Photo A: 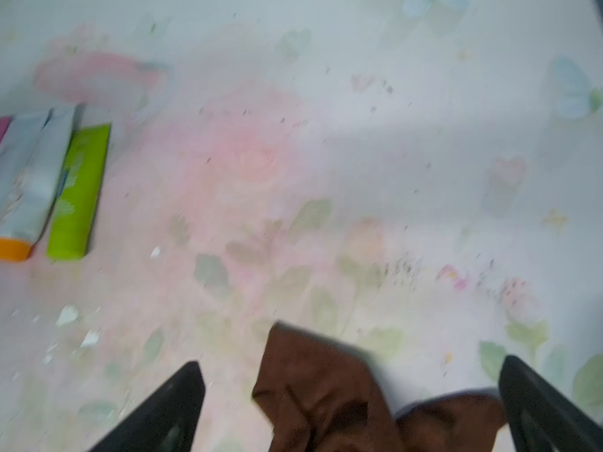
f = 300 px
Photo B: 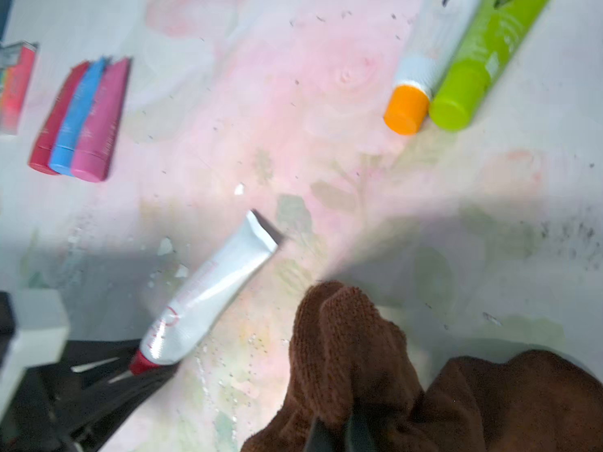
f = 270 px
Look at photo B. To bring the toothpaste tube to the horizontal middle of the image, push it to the right.
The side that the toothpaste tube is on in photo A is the left.
